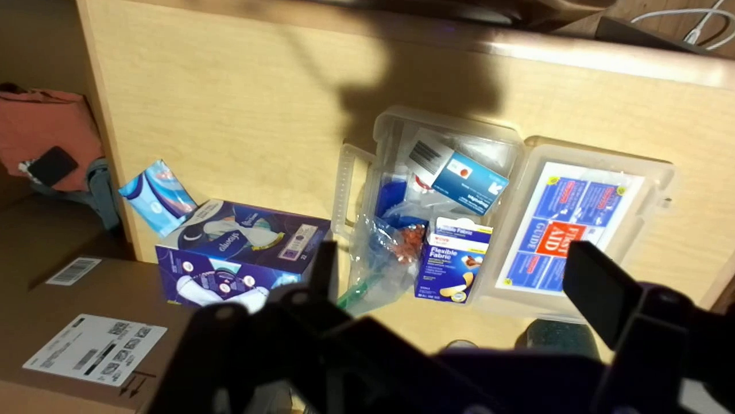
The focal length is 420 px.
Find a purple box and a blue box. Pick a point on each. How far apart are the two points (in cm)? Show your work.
Purple box: pixel (247, 236), depth ~ 57.3 cm
Blue box: pixel (451, 268), depth ~ 54.8 cm
Gap across the image ~ 27.5 cm
Depth gap = 57.3 - 54.8 = 2.5 cm
Total distance = sqrt(gap across the image**2 + depth gap**2) = sqrt(27.5**2 + 2.5**2) = 27.6 cm
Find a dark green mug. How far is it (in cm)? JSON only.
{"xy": [559, 336], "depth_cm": 61.2}
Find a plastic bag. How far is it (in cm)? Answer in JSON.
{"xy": [382, 264], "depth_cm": 55.3}
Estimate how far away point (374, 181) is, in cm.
54.3
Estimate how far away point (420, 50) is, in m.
0.487
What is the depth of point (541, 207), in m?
0.534
